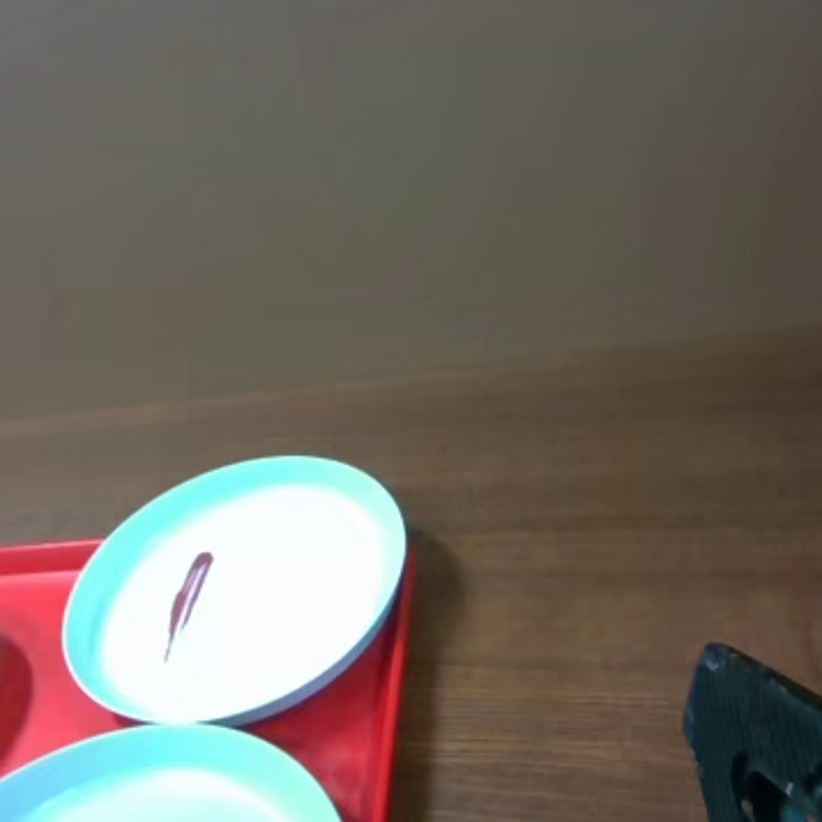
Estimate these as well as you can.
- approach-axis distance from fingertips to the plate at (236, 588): 25.1 centimeters
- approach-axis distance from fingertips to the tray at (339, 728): 15.8 centimeters
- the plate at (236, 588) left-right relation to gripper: left
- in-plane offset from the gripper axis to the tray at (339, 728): right by 0.3 centimeters; down by 18.4 centimeters
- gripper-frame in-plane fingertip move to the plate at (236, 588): left by 5.2 centimeters; down by 18.5 centimeters
